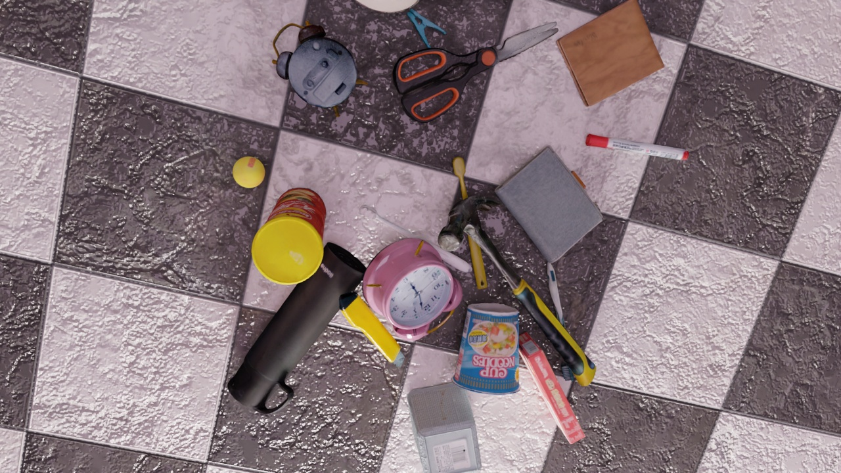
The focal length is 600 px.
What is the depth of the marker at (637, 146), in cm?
83.0
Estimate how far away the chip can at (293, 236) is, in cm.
71.1
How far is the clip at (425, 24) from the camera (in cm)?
77.0
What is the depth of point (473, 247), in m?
0.826
